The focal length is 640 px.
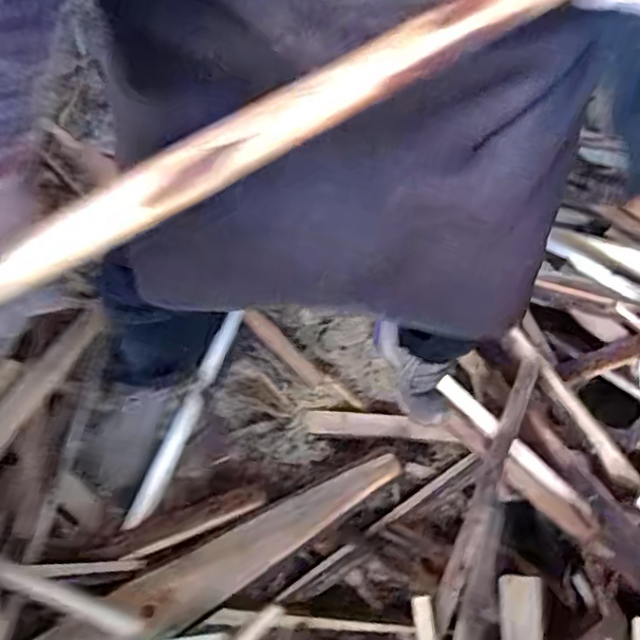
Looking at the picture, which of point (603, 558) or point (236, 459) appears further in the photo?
point (236, 459)

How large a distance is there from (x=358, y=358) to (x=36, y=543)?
0.457m

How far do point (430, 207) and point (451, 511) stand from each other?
462 mm

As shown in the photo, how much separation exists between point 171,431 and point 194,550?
0.487ft

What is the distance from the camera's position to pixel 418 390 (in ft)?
2.772

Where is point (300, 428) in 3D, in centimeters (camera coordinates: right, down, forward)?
(-2.1, 14.8, 87.9)

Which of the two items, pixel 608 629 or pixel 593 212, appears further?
pixel 593 212

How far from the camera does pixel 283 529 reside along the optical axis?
0.783 metres

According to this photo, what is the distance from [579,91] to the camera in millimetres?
442

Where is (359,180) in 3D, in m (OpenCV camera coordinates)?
(0.035, -0.114, 0.516)

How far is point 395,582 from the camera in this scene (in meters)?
0.771

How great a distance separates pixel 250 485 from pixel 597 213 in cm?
59.4

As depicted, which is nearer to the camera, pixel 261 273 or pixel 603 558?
pixel 261 273

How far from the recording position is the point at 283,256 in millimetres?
575

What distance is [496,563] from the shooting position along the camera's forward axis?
73.3cm

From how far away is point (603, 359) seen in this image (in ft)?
2.490

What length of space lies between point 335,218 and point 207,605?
1.568 ft

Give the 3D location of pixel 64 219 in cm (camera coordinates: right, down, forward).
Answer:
(-13.0, -5.3, 34.8)

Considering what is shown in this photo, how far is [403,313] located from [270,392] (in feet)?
1.220

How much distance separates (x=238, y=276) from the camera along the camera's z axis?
1.936 feet

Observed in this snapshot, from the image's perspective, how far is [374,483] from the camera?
777 mm

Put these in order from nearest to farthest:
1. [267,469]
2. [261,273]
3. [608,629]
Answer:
[261,273] → [608,629] → [267,469]

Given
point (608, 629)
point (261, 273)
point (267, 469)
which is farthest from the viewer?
point (267, 469)
